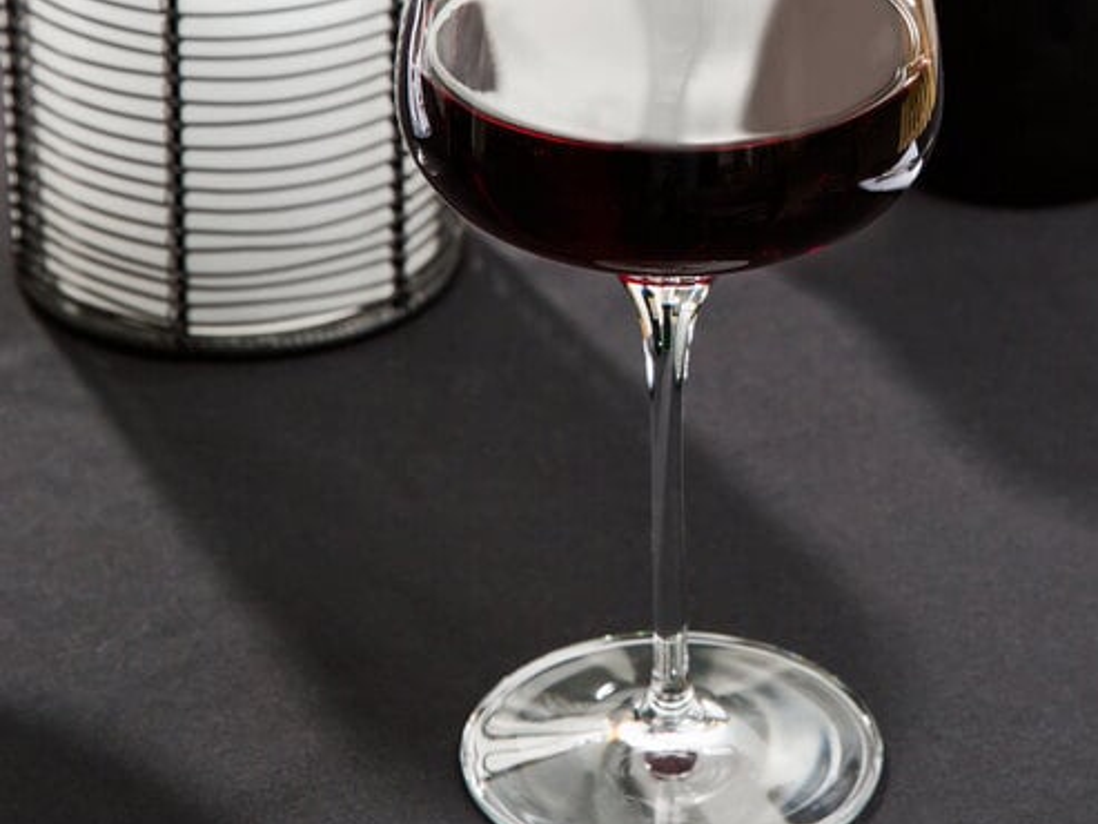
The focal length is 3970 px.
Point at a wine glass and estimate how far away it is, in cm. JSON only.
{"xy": [667, 125], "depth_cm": 71.0}
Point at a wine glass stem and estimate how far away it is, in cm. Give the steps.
Position in the image: (669, 479)
Edges: (664, 279), (669, 715)
Span in pixels = √((669 - 664)² + (715 - 279)²) = 436 px
Real span ≈ 8.3 cm
Distance = focal length × real span / span in pixels = 3970 × 8.3 / 436 = 75.6 cm
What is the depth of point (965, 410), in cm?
87.0
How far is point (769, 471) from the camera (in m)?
0.849
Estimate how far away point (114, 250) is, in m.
0.894
